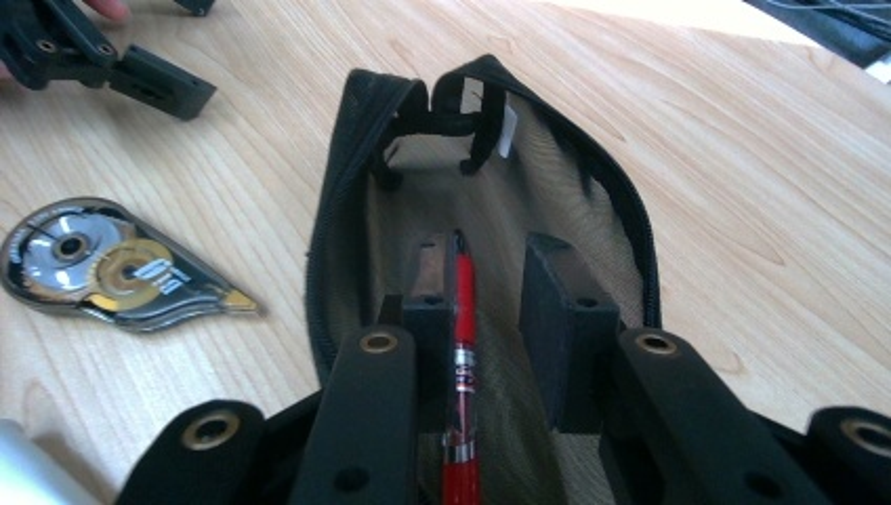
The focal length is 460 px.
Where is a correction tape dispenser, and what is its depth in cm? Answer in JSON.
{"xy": [108, 266], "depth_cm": 17.6}
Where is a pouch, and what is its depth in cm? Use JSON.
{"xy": [593, 177], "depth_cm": 14.3}
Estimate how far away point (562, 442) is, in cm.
16.6
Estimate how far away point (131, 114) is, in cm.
23.6
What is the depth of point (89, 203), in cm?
18.7
